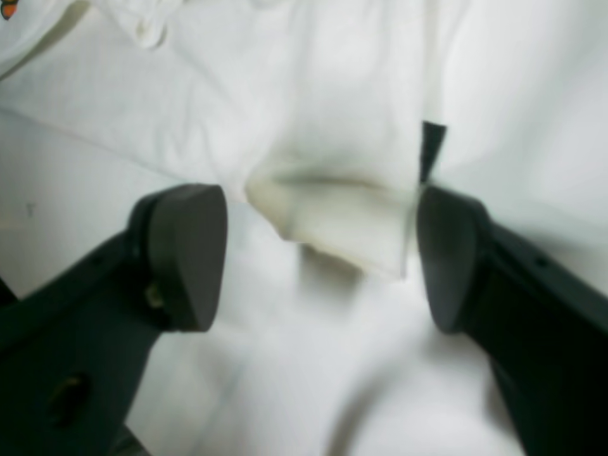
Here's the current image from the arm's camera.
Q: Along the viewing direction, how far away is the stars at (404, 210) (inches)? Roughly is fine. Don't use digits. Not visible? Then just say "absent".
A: absent
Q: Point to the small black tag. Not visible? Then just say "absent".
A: (431, 148)
